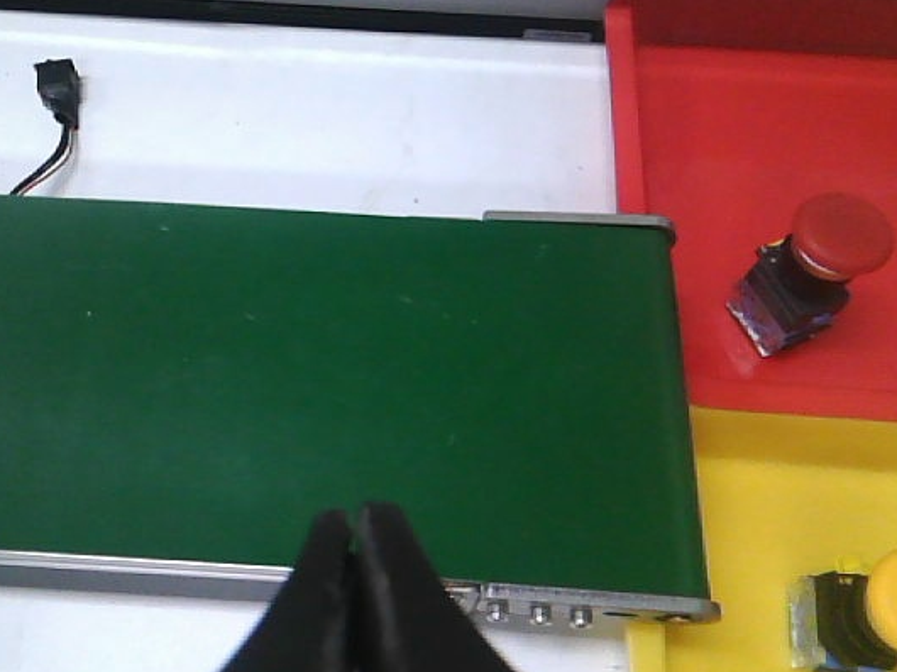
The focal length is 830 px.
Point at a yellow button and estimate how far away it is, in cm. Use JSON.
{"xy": [884, 586], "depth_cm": 28.2}
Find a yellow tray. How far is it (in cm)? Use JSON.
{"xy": [801, 491], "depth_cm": 36.4}
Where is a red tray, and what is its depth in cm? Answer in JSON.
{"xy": [755, 90], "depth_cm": 46.9}
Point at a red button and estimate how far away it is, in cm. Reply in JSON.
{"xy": [841, 237], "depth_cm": 33.5}
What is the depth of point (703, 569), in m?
0.29
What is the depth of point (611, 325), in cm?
32.7
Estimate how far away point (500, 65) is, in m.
0.48
